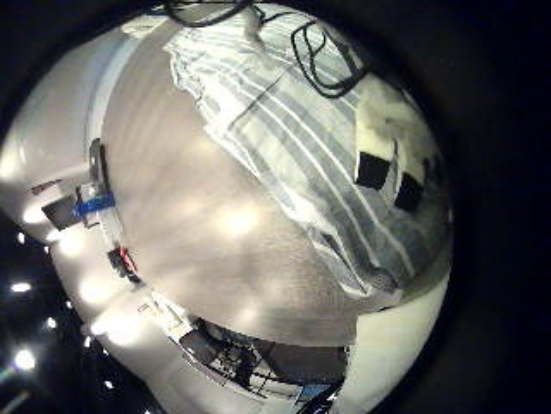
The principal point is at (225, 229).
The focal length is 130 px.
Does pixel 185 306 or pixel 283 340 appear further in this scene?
pixel 185 306

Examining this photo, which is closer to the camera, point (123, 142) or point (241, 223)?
point (241, 223)

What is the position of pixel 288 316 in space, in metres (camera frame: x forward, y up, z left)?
(0.171, -0.141, -0.104)

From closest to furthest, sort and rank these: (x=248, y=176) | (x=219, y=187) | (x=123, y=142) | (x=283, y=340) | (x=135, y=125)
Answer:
(x=248, y=176) → (x=219, y=187) → (x=283, y=340) → (x=135, y=125) → (x=123, y=142)

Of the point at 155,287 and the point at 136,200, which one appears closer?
the point at 136,200

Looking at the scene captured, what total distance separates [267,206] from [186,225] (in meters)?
0.152

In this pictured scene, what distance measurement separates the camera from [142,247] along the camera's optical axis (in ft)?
1.551

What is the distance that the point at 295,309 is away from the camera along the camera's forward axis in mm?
159

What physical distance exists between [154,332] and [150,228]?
497.0 cm

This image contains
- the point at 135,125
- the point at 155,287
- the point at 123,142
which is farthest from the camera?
the point at 155,287

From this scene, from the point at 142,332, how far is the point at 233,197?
5.190 meters

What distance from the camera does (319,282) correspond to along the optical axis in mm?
126

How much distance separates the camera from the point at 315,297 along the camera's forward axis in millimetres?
134

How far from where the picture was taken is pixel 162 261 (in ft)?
1.233

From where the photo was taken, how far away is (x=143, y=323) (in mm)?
3232

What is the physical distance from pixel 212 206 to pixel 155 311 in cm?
342.4

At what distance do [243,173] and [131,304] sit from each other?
5268 millimetres

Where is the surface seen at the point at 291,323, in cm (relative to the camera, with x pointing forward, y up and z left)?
(17.1, -15.9, -11.5)

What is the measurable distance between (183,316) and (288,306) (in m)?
1.461

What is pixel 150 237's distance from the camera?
0.369 m

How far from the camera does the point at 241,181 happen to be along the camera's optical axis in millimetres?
143

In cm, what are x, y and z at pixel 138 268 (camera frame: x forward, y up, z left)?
(71.2, -24.7, 54.7)

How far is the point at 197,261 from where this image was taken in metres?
0.255
